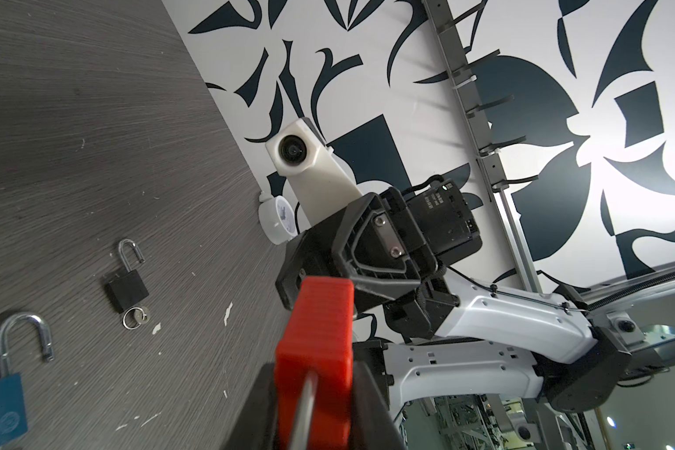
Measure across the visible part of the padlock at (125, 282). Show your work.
Real size ≈ 6.6 cm
Opposite edges: (121, 240), (129, 309)
Size in pixels = √((129 - 121)² + (309 - 240)²) = 69 px
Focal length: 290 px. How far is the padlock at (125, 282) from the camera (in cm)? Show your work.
Depth = focal length × real size / size in pixels = 290 × 6.6 / 69 = 27.7 cm
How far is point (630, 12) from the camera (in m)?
0.495
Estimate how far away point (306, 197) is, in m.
0.232
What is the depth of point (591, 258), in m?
0.630
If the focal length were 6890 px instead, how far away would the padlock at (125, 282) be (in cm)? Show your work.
Depth = focal length × real size / size in pixels = 6890 × 6.6 / 69 = 659.0 cm
